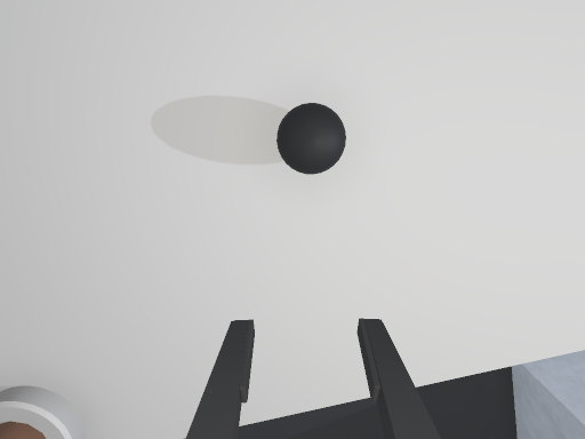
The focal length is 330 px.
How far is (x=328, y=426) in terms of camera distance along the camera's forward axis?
108.5 cm

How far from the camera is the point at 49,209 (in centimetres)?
25.0

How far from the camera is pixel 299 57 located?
227mm

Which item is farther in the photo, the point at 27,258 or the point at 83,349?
the point at 83,349

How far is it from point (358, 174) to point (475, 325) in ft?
0.560

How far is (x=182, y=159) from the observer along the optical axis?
0.243 metres

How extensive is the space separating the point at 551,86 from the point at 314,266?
0.712 feet

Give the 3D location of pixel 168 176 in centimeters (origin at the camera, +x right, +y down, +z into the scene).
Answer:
(-9.3, -3.2, 24.6)

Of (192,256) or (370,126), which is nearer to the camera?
(370,126)

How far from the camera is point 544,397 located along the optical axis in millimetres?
904

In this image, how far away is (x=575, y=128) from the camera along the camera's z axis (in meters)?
0.245

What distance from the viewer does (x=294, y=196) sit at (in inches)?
9.92

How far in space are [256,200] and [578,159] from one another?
248 mm

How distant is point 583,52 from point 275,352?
1.066 feet

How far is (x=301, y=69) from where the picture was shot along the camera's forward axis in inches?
9.02

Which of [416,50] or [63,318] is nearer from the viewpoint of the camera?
[416,50]

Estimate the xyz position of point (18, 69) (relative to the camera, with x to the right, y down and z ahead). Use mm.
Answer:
(-186, -102, 224)
